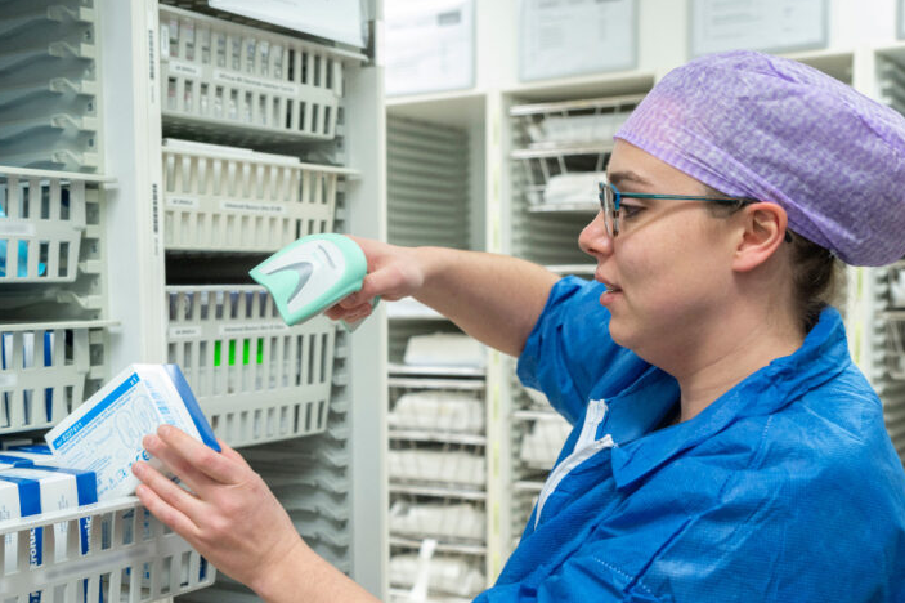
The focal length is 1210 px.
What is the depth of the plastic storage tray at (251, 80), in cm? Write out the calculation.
Opposite edges: (160, 58), (342, 99)
True size ≈ 28.8 cm
Size in the image = √((342 − 160)² + (99 − 58)²) = 187 px
Distance = focal length × true size ÷ size in the image = 1210 × 28.8 ÷ 187 = 186.4 cm
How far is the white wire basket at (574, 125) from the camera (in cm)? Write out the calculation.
Opposite edges: (508, 112), (639, 101)
True size ≈ 34.0 cm
Size in the image = √((639 − 508)² + (112 − 101)²) = 131 px
Distance = focal length × true size ÷ size in the image = 1210 × 34.0 ÷ 131 = 314.0 cm
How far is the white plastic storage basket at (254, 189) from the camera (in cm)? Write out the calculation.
Opposite edges: (163, 194), (337, 216)
True size ≈ 27.1 cm
Size in the image = √((337 − 163)² + (216 − 194)²) = 175 px
Distance = focal length × true size ÷ size in the image = 1210 × 27.1 ÷ 175 = 187.4 cm
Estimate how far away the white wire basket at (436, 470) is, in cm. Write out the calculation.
Opposite edges: (387, 464), (485, 470)
True size ≈ 28.0 cm
Size in the image = √((485 − 387)² + (470 − 464)²) = 98 px
Distance = focal length × true size ÷ size in the image = 1210 × 28.0 ÷ 98 = 345.7 cm
